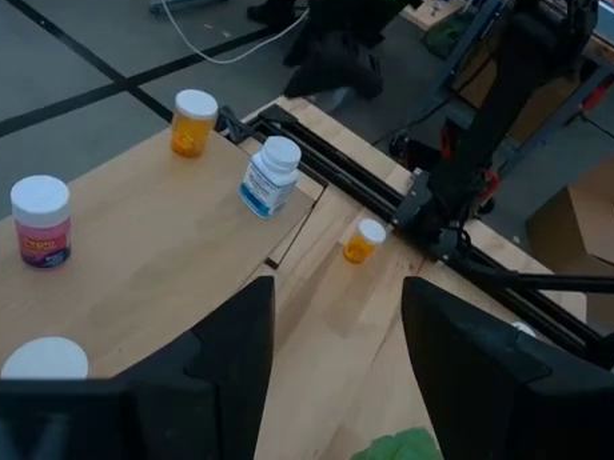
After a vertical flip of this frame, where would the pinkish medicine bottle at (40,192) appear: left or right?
Left.
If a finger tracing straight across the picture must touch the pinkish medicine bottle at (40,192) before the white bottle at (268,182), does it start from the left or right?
Left.
